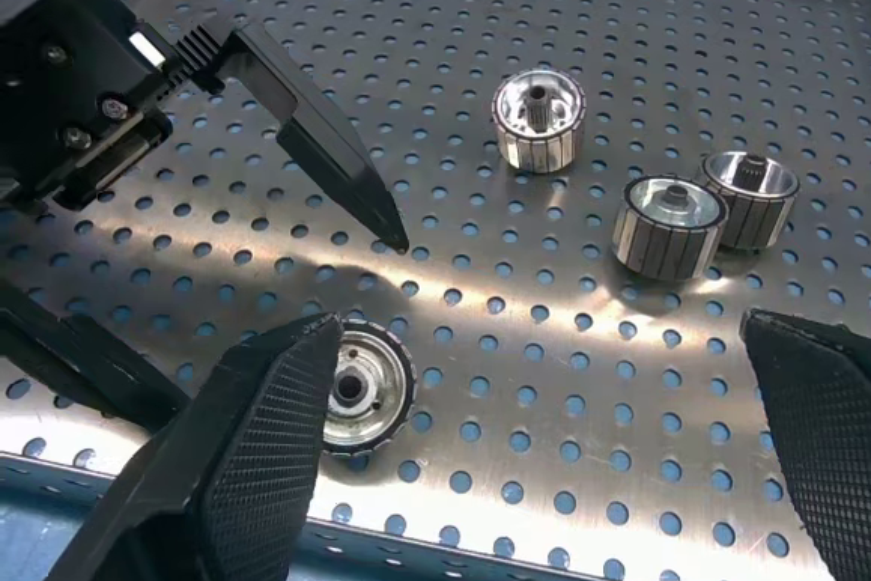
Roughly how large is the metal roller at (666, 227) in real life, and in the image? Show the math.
Physical size ~ 3.4 cm
Edges: (619, 215), (717, 242)
Size in the image = sqrt((717 - 619)**2 + (242 - 215)**2) = 102 px
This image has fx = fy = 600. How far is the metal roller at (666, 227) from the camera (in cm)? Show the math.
Depth = focal length * physical size / size in the image = 600 * 3.4 / 102 = 20.0 cm
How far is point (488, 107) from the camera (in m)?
0.27
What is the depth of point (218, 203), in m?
0.23
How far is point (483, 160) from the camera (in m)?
0.25
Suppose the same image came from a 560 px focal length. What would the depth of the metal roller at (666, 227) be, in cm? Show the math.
Depth = focal length * physical size / size in the image = 560 * 3.4 / 102 = 18.7 cm
